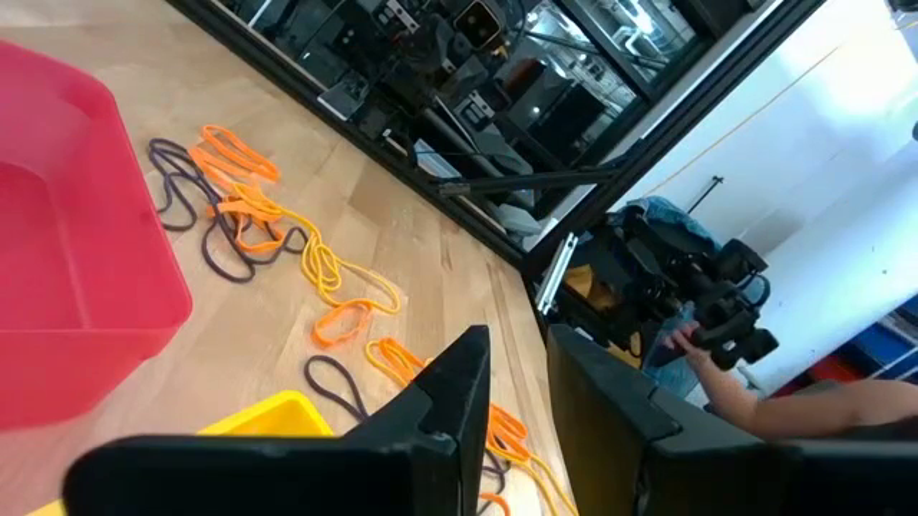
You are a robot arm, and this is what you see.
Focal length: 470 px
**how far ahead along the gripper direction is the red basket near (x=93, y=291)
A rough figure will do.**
11 centimeters

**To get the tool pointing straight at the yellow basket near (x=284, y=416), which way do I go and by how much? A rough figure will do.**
9 centimeters to the left; 7 centimeters down

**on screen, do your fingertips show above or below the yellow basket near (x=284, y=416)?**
above

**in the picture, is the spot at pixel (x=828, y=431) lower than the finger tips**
yes

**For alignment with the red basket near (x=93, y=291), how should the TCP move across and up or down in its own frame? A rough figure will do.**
20 centimeters to the left; 4 centimeters down

